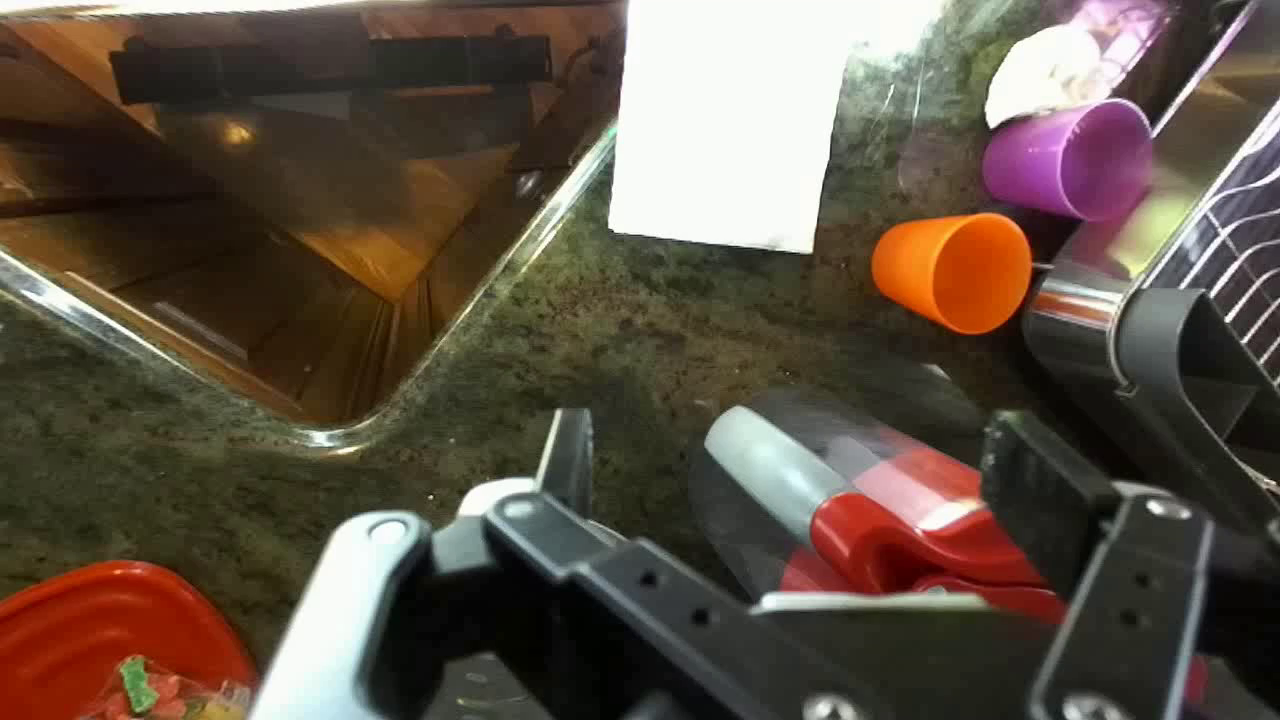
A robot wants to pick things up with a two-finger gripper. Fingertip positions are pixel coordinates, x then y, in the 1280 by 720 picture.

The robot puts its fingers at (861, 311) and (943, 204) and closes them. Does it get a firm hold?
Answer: No

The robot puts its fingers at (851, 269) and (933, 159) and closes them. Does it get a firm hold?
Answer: No

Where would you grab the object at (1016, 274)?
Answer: [[925, 333], [958, 200]]

